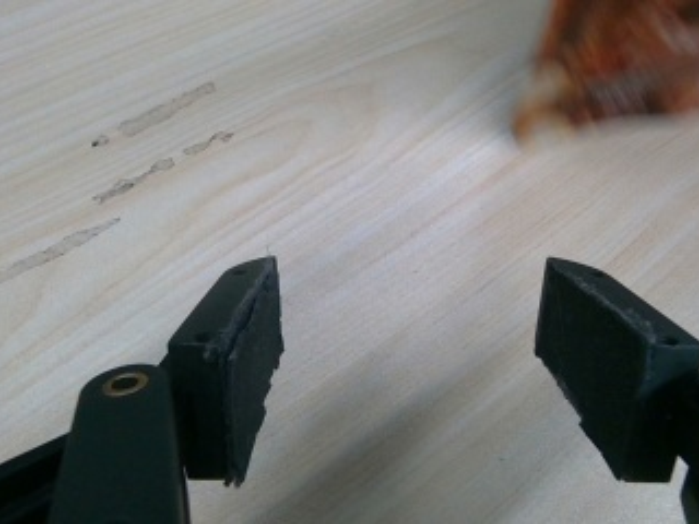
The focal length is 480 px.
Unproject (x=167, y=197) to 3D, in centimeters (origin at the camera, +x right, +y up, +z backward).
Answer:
(-6.2, 2.2, -16.5)

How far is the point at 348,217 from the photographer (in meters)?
0.160

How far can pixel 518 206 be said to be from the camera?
0.529 ft

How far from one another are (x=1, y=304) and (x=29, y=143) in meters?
0.064

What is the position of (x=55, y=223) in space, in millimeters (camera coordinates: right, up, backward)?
(-97, 13, -160)

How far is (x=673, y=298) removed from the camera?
0.145 m

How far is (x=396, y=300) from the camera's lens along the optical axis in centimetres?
14.6

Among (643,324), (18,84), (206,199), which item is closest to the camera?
(643,324)

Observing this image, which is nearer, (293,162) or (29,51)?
(293,162)

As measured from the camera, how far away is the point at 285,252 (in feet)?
0.507

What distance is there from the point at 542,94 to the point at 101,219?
6.23 inches

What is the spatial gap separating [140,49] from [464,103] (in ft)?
0.441

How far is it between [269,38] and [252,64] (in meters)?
0.017

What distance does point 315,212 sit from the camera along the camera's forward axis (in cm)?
16.1

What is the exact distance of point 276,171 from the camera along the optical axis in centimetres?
16.9

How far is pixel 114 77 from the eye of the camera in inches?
7.53

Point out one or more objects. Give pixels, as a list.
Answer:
- bag (669, 55)

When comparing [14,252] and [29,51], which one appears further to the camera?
[29,51]
